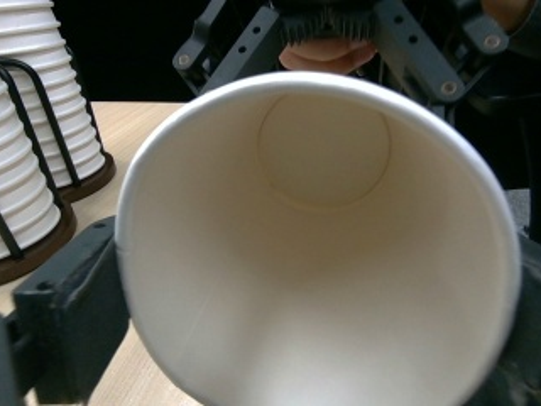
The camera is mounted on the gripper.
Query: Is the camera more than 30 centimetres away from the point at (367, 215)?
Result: nope
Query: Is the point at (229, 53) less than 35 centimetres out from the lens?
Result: yep
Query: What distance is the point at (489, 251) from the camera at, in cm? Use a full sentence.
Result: The distance between the lens and the point at (489, 251) is 6.7 centimetres.
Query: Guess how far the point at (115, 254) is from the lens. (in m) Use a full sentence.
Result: Measured from the camera, the point at (115, 254) is 0.076 metres away.
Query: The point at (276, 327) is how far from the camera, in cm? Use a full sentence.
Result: The estimated depth of the point at (276, 327) from the camera is 10.1 centimetres.
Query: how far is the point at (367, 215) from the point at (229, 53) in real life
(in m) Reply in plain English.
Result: Straight-line distance, the point at (229, 53) to the point at (367, 215): 0.087 metres.
